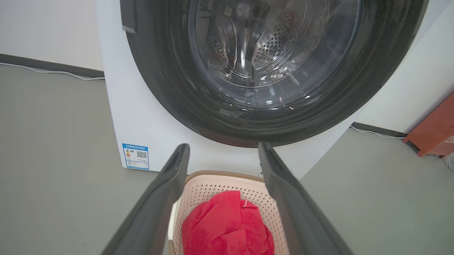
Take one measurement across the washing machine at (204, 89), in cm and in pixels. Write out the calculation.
Physical size ≈ 56.7 cm
Edge pixels: (107, 89), (379, 89)
Size in pixels = 379 - 107 = 272 px
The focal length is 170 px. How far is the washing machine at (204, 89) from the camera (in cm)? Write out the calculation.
Depth = focal length * physical size / size in pixels = 170 * 56.7 / 272 = 35.4 cm
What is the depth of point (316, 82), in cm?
36.2
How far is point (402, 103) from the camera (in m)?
1.040
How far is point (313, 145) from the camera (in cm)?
49.9
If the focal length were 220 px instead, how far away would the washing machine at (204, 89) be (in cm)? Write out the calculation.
Depth = focal length * physical size / size in pixels = 220 * 56.7 / 272 = 45.9 cm
